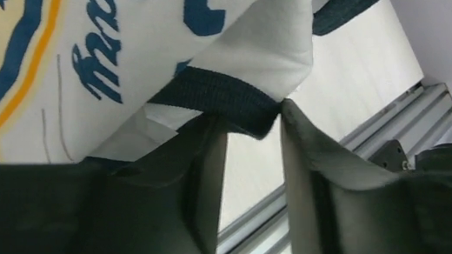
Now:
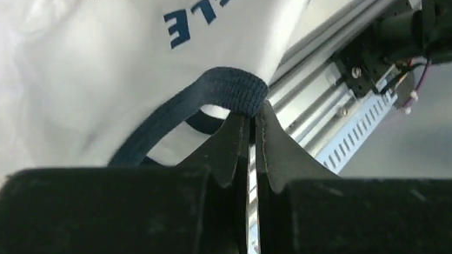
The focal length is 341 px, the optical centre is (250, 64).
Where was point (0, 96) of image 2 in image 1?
out of view
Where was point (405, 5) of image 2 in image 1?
[397, 153]
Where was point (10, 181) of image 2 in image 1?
on the gripper
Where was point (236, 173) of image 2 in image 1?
on the gripper
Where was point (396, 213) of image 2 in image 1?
on the gripper
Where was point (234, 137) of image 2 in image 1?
on the gripper
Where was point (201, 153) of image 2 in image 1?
on the gripper
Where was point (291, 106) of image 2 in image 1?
out of view
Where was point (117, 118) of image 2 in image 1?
out of view
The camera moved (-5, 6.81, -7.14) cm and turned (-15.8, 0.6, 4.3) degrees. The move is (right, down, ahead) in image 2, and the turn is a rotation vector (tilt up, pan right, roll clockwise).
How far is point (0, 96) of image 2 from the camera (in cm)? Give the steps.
In image 1: out of view, so can't triangulate
Estimated depth ~ 23.0 cm
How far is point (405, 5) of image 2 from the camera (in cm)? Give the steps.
In image 1: (397, 153)
Lens distortion: small
Corrected for the turn = (397, 153) rotated by (15.8, -0.6, -4.3) degrees = (391, 46)
Parallax in y = 46 - 5 = 41 px
Pixels from centre = 46 - 64 = -18 px
Depth = (focal length * move down - pixels from centre * move ahead) / parallax = (341 * 6.81 - (-18) * (-7.14)) / 41 = (2322.21 - 128.52) / 41 = 2193.69 / 41 = 53.5 cm
